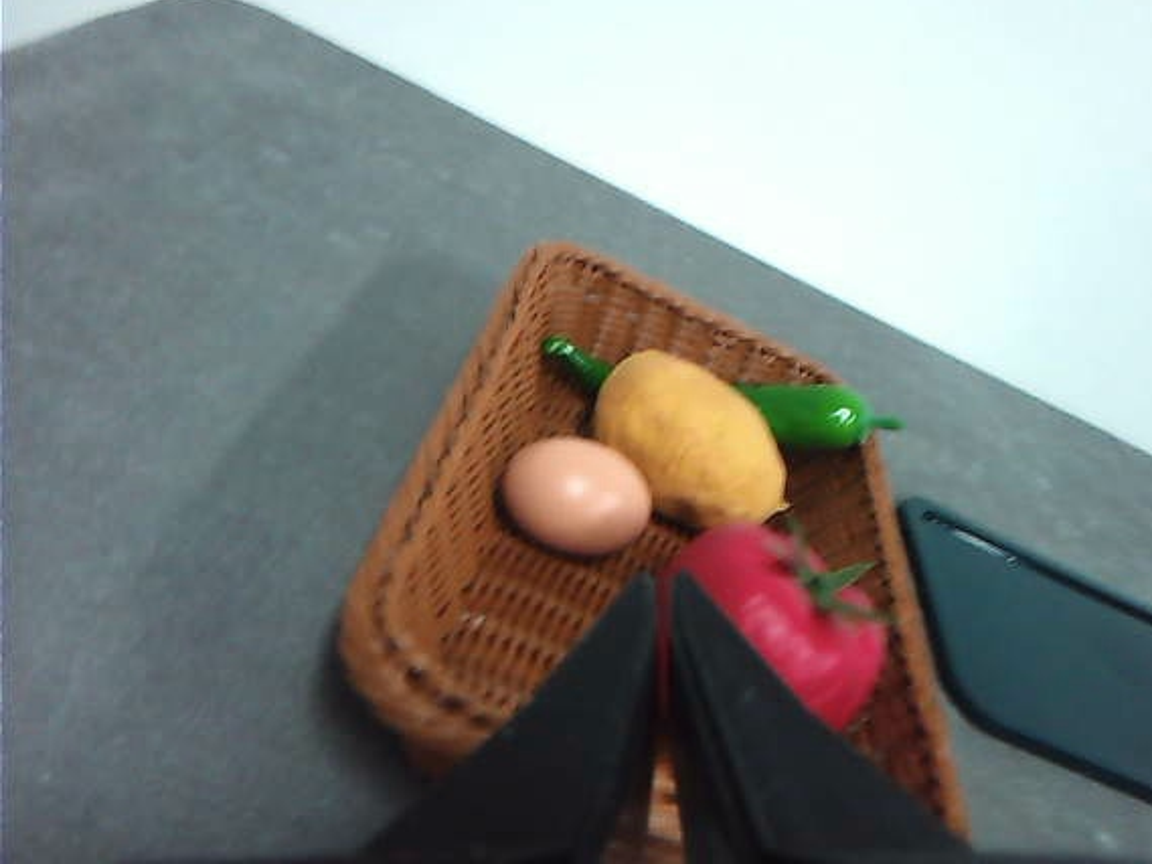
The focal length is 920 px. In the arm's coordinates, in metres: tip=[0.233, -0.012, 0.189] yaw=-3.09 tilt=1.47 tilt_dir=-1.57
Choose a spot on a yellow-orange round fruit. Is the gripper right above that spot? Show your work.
Yellow-orange round fruit: pixel (687, 436)
Spot straight below the gripper: below the picture
Offset right in the picture ≈ 0.056 m
Offset up in the picture ≈ 0.231 m
Picture right, in the arm's axes = (cos(yaw), sin(yaw)) = (cos(-3.09), sin(-3.09)) = (-0.999, -0.052)
Picture up, in the arm's axes = (-sin(yaw), cos(yaw)) = (0.052, -0.999)
Move = offset right × picture right + offset up × picture up = 0.056 × (-0.999, -0.052) + 0.231 × (0.052, -0.999) = (-0.044, -0.234) m
Goal = tip + move = (0.233, -0.012) + (-0.044, -0.234) = (0.189, -0.246) m
Length of the move = √((-0.044)² + (-0.234)²) = 0.238 m
Lined up (within 0.02 m)? 0.238 ≥ 0.02, so no
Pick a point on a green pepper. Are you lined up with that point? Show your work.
Green pepper: pixel (810, 415)
Spot straight below the gripper: below the picture
Offset right in the picture ≈ 0.120 m
Offset up in the picture ≈ 0.288 m
Picture right, in the arm's axes = (cos(yaw), sin(yaw)) = (cos(-3.09), sin(-3.09)) = (-0.999, -0.052)
Picture up, in the arm's axes = (-sin(yaw), cos(yaw)) = (0.052, -0.999)
Move = offset right × picture right + offset up × picture up = 0.120 × (-0.999, -0.052) + 0.288 × (0.052, -0.999) = (-0.105, -0.294) m
Goal = tip + move = (0.233, -0.012) + (-0.105, -0.294) = (0.128, -0.306) m
Length of the move = √((-0.105)² + (-0.294)²) = 0.312 m
Lined up (within 0.02 m)? 0.312 ≥ 0.02, so no
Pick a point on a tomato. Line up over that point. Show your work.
Tomato: pixel (800, 640)
Spot straight below the gripper: below the picture
Offset right in the picture ≈ 0.089 m
Offset up in the picture ≈ 0.122 m
Picture right, in the arm's axes = (cos(yaw), sin(yaw)) = (cos(-3.09), sin(-3.09)) = (-0.999, -0.052)
Picture up, in the arm's axes = (-sin(yaw), cos(yaw)) = (0.052, -0.999)
Move = offset right × picture right + offset up × picture up = 0.089 × (-0.999, -0.052) + 0.122 × (0.052, -0.999) = (-0.083, -0.127) m
Goal = tip + move = (0.233, -0.012) + (-0.083, -0.127) = (0.150, -0.139) m
Length of the move = √((-0.083)² + (-0.127)²) = 0.152 m
Lined up already (within 0.02 m)? 0.152 ≥ 0.02, so no
